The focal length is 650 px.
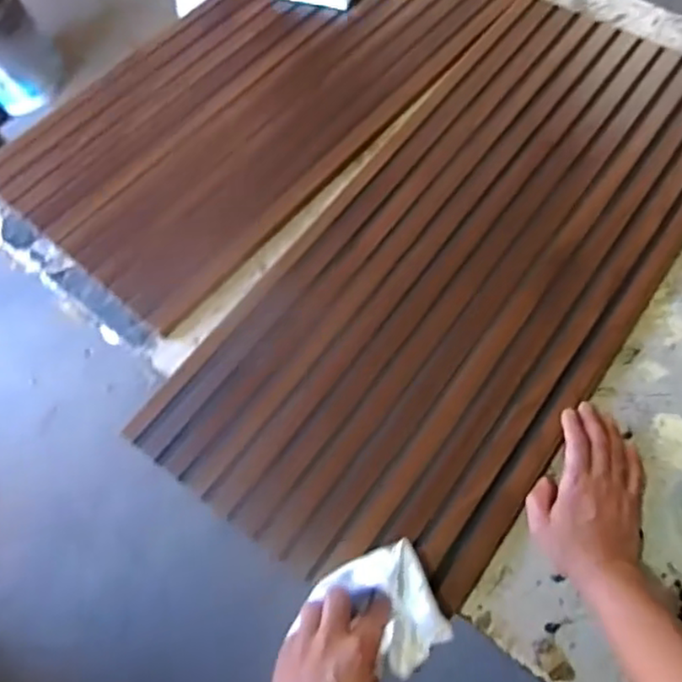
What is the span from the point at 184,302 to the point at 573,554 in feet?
1.611

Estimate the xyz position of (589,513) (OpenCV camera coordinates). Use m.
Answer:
(0.216, 0.149, 0.536)

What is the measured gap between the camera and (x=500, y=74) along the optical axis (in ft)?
2.625

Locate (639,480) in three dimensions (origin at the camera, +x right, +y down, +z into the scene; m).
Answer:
(0.279, 0.131, 0.569)

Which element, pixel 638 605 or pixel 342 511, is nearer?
pixel 638 605

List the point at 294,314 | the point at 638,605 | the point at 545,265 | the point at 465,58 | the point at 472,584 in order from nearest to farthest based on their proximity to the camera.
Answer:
the point at 638,605
the point at 472,584
the point at 545,265
the point at 294,314
the point at 465,58

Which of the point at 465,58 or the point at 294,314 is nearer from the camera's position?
the point at 294,314

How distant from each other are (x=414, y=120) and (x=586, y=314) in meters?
0.342

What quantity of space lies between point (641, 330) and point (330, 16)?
0.631 meters

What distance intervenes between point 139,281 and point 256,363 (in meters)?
0.179

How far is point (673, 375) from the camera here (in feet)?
2.007

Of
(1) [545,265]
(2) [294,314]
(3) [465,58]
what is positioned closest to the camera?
(1) [545,265]

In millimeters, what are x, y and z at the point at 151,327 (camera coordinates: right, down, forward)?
(-198, -18, 767)

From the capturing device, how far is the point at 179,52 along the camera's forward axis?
0.966 meters

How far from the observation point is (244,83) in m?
0.903

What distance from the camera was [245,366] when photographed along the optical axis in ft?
2.353

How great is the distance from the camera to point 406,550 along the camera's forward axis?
0.571 metres

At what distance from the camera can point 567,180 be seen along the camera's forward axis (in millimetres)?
702

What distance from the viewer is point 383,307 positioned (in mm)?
709

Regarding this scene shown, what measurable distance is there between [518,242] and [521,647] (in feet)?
1.314

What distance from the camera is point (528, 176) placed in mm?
721

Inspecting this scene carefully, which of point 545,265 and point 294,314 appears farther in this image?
point 294,314

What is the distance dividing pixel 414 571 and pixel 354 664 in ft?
0.306
